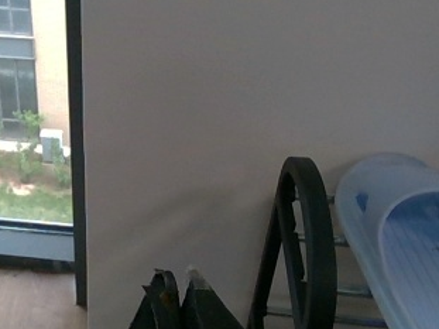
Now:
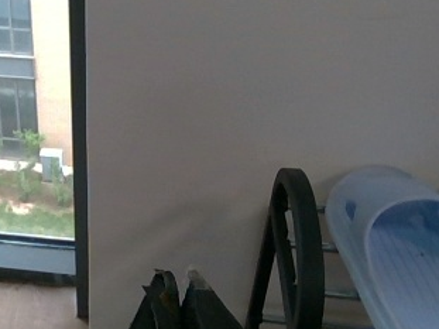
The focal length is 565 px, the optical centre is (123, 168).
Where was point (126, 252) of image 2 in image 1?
[125, 243]
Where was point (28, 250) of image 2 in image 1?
[26, 236]
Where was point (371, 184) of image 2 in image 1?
[385, 174]
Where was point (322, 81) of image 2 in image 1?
[333, 64]
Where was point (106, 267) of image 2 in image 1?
[105, 258]
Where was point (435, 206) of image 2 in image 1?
out of view
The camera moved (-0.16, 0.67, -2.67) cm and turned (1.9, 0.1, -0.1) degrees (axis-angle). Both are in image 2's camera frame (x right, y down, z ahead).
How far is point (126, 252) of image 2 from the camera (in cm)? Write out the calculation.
Same point in image 1: (125, 243)
Lens distortion: small
Corrected for the turn = (125, 243) rotated by (-1.9, -0.1, 0.1) degrees = (124, 262)
Parallax in y = 262 − 252 = 10 px
Pixels from centre = 262 − 168 = 94 px
Depth = (focal length × move down − pixels from centre × move ahead) ÷ parallax = (565 × 0.67 − 94 × (-2.67)) ÷ 10 = (378.55 − (-250.98)) ÷ 10 = 629.53 ÷ 10 = 63.0 cm
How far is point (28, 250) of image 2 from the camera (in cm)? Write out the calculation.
Same point in image 1: (26, 236)
Lens distortion: small
Corrected for the turn = (26, 236) rotated by (-1.9, -0.1, 0.1) degrees = (24, 255)
Parallax in y = 255 − 250 = 5 px, too small to triangulate
Estimated depth ≈ 111.0 cm
